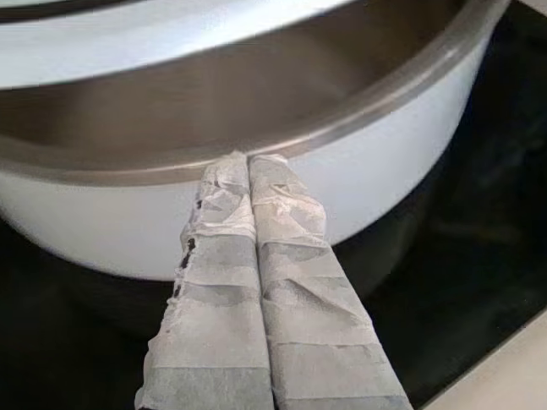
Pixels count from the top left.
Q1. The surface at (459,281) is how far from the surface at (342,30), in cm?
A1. around 16.2 cm

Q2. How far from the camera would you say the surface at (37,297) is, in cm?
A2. around 29.2 cm

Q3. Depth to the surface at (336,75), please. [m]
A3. around 0.336 m

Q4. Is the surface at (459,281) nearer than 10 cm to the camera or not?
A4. no

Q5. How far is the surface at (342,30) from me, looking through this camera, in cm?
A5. around 34.3 cm

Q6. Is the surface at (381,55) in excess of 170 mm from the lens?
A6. yes

